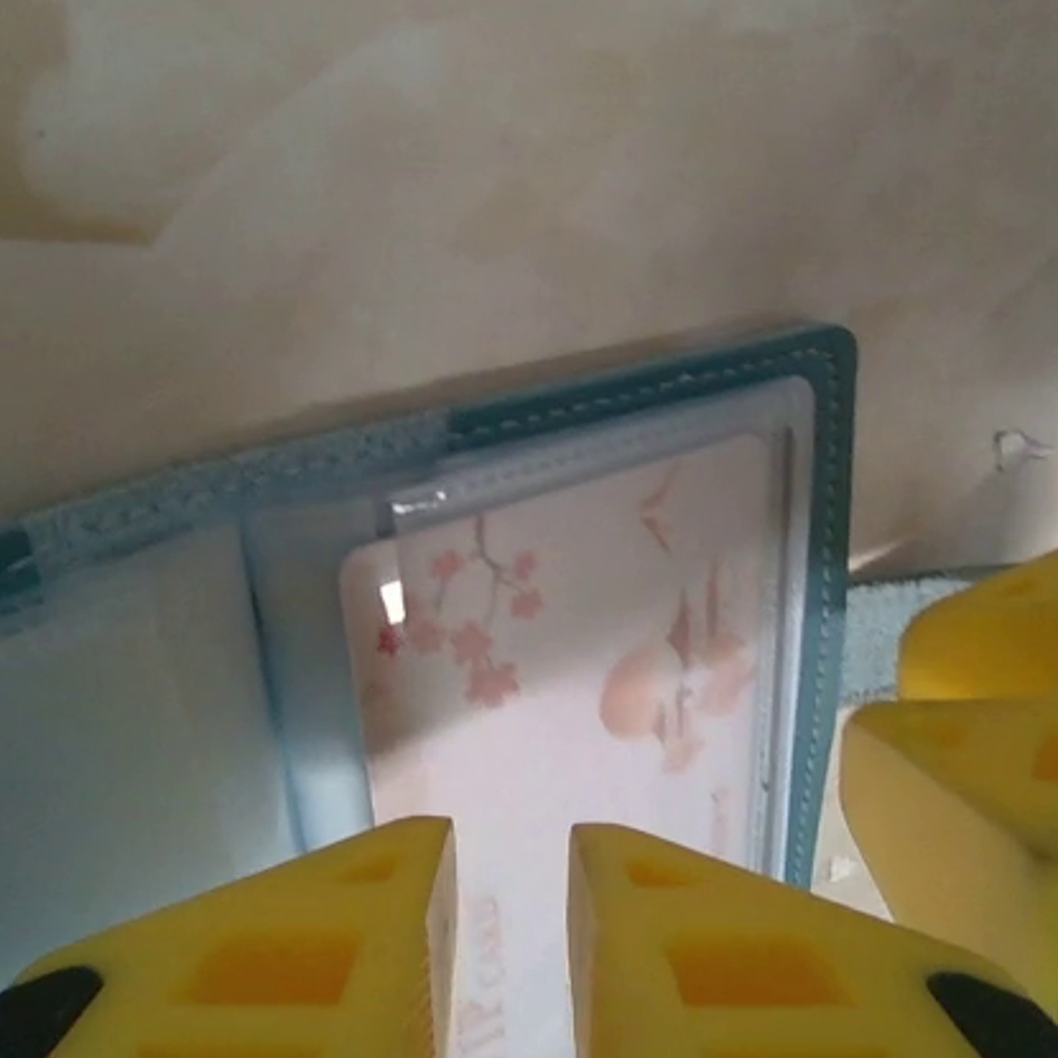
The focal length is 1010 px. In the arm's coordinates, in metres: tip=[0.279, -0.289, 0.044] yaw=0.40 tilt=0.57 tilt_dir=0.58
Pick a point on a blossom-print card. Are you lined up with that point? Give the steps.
Blossom-print card: at (559, 671)
Spot straight below the gripper: (408, 751)
Error right in the image ≈ 0.019 m
Error up in the image ≈ 0.005 m
Image right, in the arm's axes = (cos(yaw), sin(yaw)) = (cos(0.40), sin(0.40)) = (0.921, 0.389)
Image up, in the arm's axes = (-sin(yaw), cos(yaw)) = (-0.389, 0.921)
Move = error right × image right + error up × image up = 0.019 × (0.921, 0.389) + 0.005 × (-0.389, 0.921) = (0.016, 0.012) m
New position = tip + move = (0.279, -0.289) + (0.016, 0.012) = (0.295, -0.277) m
Length of the move = √(0.016² + 0.012²) = 0.02000 m
Lined up (within 0.02 m)? 0.02000 ≥ 0.02, so no
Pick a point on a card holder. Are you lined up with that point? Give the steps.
Card holder: at (8, 743)
Spot straight below the gripper: (408, 751)
Error right in the image ≈ -0.039 m
Error up in the image ≈ 0.013 m
Image right, in the arm's axes = (cos(yaw), sin(yaw)) = (cos(0.40), sin(0.40)) = (0.921, 0.389)
Image up, in the arm's axes = (-sin(yaw), cos(yaw)) = (-0.389, 0.921)
Move = error right × image right + error up × image up = -0.039 × (0.921, 0.389) + 0.013 × (-0.389, 0.921) = (-0.041, -0.003) m
New position = tip + move = (0.279, -0.289) + (-0.041, -0.003) = (0.238, -0.292) m
Length of the move = √((-0.041)² + (-0.003)²) = 0.041 m
Lined up (within 0.02 m)? 0.041 ≥ 0.02, so no
